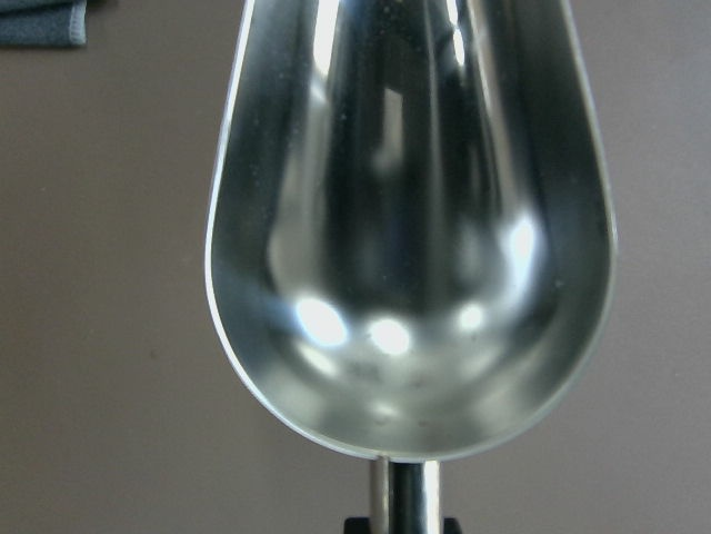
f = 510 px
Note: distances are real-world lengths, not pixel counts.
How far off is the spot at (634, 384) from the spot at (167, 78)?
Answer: 30 centimetres
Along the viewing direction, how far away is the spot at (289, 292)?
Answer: 12 centimetres
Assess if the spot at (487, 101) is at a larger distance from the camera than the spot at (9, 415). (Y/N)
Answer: N
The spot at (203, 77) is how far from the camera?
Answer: 26 centimetres
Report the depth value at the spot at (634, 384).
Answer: 28 centimetres
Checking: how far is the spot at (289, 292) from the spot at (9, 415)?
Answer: 24 centimetres
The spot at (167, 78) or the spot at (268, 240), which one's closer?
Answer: The spot at (268, 240)
